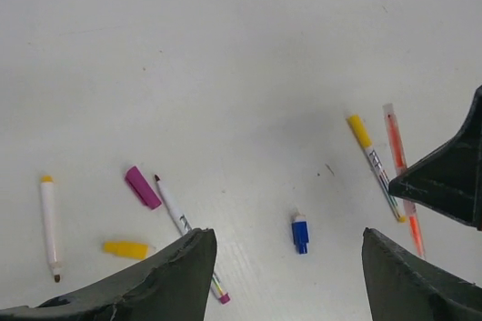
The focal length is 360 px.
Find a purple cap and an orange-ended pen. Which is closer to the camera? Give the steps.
Purple cap: at (142, 187), depth ≈ 32.0 cm
Orange-ended pen: at (49, 227), depth ≈ 29.0 cm
Depths: 29.0 < 32.0
Answer: orange-ended pen
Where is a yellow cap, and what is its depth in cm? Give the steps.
Location: (128, 249)
Endpoints: (102, 246), (148, 252)
Size in pixels = sqrt((148 - 102)^2 + (252 - 246)^2) = 46 px
Actual size ≈ 3.8 cm
Distance = focal length * actual size / size in pixels = 360 * 3.8 / 46 = 29.7 cm
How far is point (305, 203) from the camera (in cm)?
38.8
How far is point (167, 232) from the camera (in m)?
0.328
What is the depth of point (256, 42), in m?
0.407
